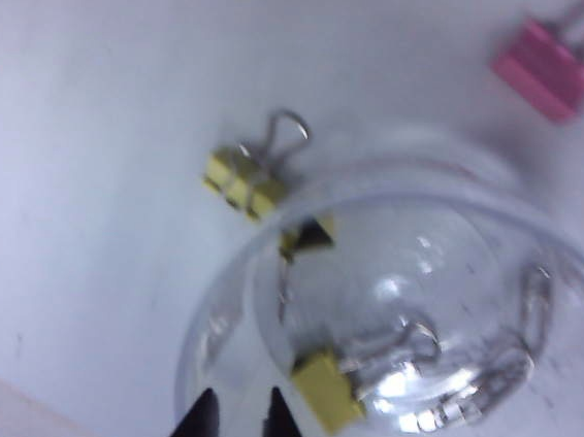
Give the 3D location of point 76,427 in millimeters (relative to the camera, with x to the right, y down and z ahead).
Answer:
(-89, 87, 197)

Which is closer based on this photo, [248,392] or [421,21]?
[421,21]

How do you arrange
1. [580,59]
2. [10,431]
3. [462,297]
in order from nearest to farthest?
1. [580,59]
2. [462,297]
3. [10,431]

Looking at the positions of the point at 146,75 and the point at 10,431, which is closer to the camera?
the point at 146,75

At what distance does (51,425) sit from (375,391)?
137 millimetres

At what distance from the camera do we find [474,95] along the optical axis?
0.141 metres

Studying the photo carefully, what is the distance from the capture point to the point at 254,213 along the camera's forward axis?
0.511 ft

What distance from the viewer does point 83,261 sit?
0.177 meters

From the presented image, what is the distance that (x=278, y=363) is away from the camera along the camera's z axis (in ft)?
0.565

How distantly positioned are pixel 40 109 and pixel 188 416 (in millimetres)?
131

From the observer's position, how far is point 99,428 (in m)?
0.195

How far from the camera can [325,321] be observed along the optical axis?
16.5 cm

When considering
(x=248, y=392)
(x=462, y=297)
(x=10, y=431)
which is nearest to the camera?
(x=462, y=297)

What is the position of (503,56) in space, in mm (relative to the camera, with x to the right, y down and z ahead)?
(60, -46, 133)

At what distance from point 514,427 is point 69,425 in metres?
0.173

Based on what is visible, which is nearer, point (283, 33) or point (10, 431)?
point (283, 33)

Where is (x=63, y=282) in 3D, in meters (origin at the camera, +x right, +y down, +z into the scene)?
(-0.088, 0.025, 0.181)

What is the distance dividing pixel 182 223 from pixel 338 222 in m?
0.056

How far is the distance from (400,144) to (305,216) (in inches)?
1.51

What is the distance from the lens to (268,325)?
170mm

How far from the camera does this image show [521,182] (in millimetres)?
144

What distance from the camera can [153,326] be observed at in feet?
0.586
